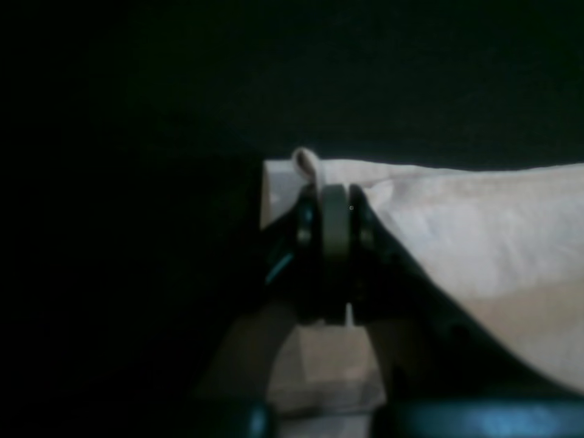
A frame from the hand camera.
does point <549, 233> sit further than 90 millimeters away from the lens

Yes

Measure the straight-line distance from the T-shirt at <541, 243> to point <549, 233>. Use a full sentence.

Point <549, 233> lies at a distance from the T-shirt at <541, 243> of about 6 millimeters.

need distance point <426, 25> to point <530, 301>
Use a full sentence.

As the crow flies, point <426, 25> to point <530, 301> is 137 millimeters.

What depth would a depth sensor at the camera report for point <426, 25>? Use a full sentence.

From the viewpoint of this photo, point <426, 25> is 145 millimeters away.

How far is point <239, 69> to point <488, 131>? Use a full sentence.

The distance from point <239, 69> to point <488, 131> is 116 millimeters.

